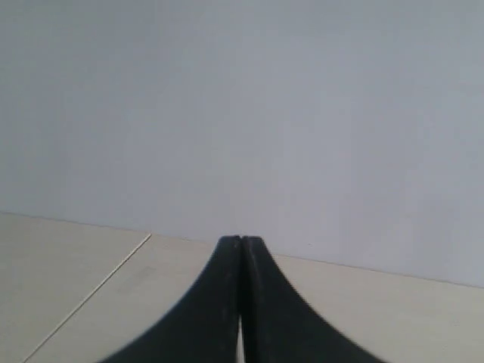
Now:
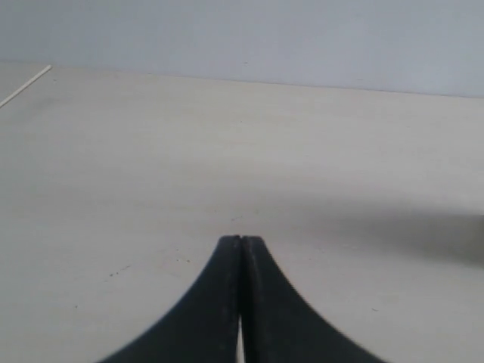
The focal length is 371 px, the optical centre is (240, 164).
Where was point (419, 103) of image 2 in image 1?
[461, 304]
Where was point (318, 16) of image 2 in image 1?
[362, 222]
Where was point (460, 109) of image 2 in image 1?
out of view
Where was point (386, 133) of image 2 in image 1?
[429, 338]
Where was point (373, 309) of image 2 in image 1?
out of view
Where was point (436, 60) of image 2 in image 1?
[473, 266]
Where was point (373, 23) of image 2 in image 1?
[411, 232]
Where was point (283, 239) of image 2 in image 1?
out of view
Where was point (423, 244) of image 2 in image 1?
out of view
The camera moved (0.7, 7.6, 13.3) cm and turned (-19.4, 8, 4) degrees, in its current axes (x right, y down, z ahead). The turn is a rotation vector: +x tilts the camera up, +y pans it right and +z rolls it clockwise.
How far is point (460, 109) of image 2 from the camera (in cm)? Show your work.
Same point in image 1: out of view, so can't triangulate
Depth by eye ≈ 57.7 cm
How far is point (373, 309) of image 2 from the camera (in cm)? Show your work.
Same point in image 1: out of view, so can't triangulate
Depth by eye ≈ 27.7 cm
